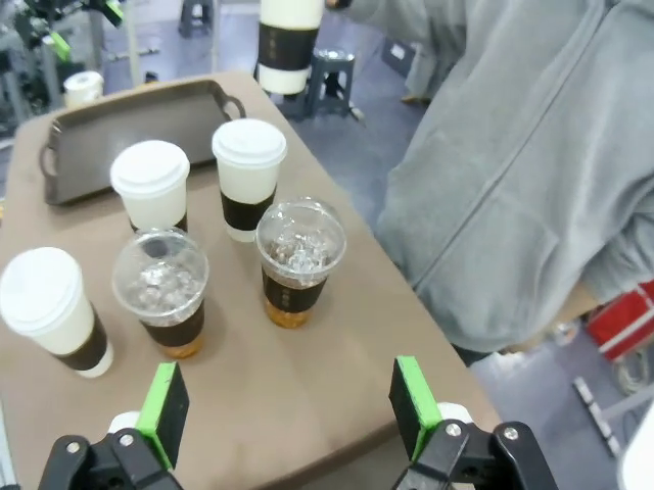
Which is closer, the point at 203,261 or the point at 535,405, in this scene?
the point at 203,261

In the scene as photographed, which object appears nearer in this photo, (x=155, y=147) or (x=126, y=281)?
(x=126, y=281)

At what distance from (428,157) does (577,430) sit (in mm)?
1618

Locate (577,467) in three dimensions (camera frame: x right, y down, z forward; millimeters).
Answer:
(1122, 955, 1184)

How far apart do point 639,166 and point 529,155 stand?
0.131 m

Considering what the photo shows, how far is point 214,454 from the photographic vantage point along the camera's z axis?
0.347 m

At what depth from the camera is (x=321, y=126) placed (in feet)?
7.441

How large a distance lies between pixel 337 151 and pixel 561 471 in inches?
80.61

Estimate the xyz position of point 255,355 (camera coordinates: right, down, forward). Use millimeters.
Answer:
(-86, 122, 429)

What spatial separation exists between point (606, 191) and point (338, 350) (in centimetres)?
36.5

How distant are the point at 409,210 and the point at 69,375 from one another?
0.526m

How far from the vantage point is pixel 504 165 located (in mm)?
395

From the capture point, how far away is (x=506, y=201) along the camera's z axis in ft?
1.333

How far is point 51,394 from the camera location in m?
0.335

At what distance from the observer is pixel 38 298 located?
24.4 centimetres

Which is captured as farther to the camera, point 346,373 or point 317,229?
point 346,373

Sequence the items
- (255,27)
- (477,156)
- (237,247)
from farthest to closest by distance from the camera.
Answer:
(255,27), (237,247), (477,156)

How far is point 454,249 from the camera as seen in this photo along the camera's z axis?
1.608 feet

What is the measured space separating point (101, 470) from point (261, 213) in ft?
1.405

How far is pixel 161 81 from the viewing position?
2.376 metres

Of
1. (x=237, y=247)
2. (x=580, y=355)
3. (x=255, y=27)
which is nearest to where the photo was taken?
(x=237, y=247)

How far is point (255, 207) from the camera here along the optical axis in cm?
46.9

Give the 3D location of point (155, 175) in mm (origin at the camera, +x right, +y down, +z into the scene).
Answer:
(-177, -82, 349)
